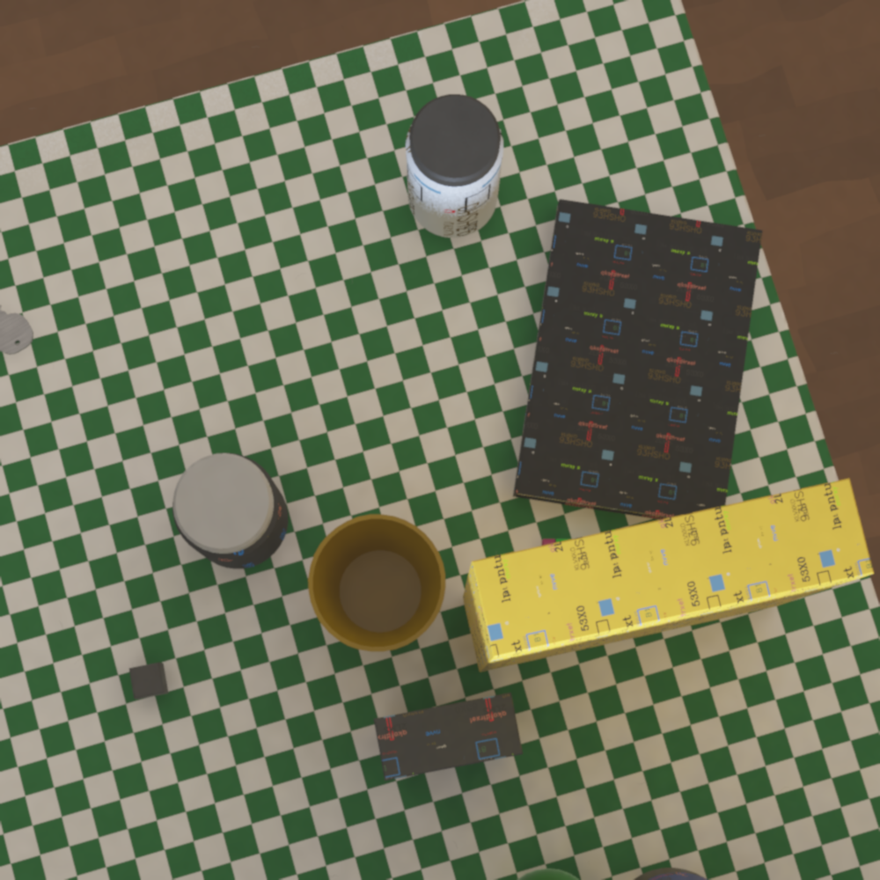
Where along the depth axis is pixel (871, 518), counting from the camera?
A: 3.0 ft
B: 10.4 ft
C: 4.6 ft
D: 6.9 ft
D
How far is the box @ (448, 737) from where the picture was taken?
A: 3.6 ft
B: 6.0 ft
A
Tell me how far into the scene the cup @ (377, 583) sits, measured from the camera.
A: 14.9 ft
B: 28.2 ft
C: 7.9 ft
D: 4.2 ft
D
Which object, the block @ (149, 680) or pixel (377, 31), has more distance to the camera?
A: pixel (377, 31)
B: the block @ (149, 680)
A
Find which of the jar @ (453, 165) and pixel (530, 591) lies farther from the camera.
A: the jar @ (453, 165)
B: pixel (530, 591)
A
I'd like the distance from the camera to pixel (764, 52).
A: 11.6 ft
B: 4.4 ft
C: 7.2 ft
C
